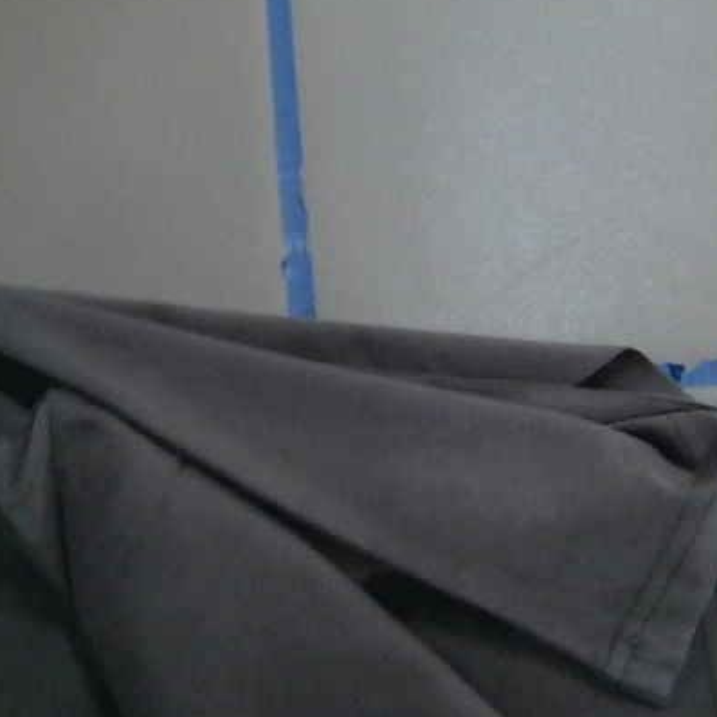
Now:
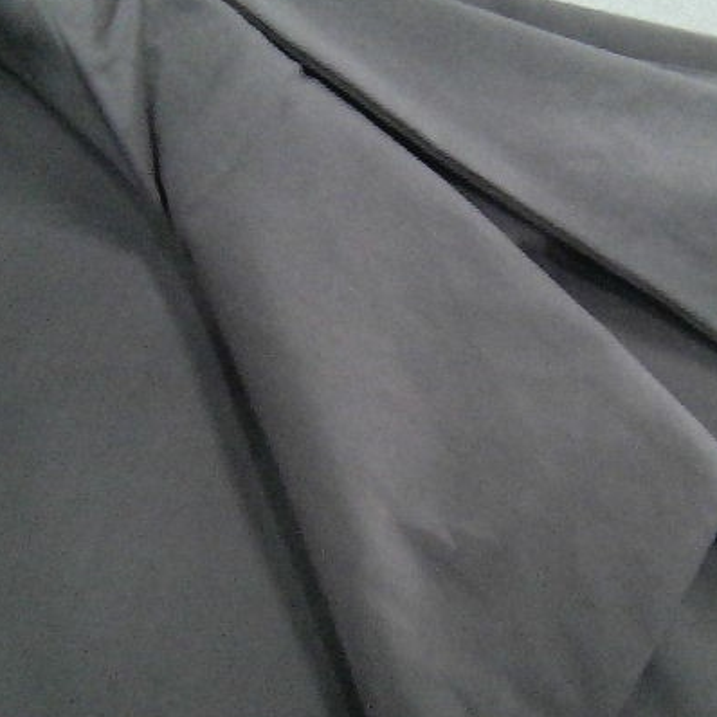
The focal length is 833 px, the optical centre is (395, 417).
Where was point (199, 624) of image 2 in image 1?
out of view
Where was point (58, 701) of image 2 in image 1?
out of view
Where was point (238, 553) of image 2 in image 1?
out of view
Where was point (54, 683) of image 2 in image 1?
out of view
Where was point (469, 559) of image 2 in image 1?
out of view
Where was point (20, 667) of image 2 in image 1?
out of view
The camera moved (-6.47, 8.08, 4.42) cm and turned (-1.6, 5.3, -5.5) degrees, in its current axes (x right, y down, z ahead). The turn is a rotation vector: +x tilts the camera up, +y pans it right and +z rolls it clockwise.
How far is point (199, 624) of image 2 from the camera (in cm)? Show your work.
Same point in image 1: out of view, so can't triangulate
Depth by eye ≈ 17.3 cm
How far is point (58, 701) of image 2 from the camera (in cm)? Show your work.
Same point in image 1: out of view, so can't triangulate
Depth by eye ≈ 16.4 cm
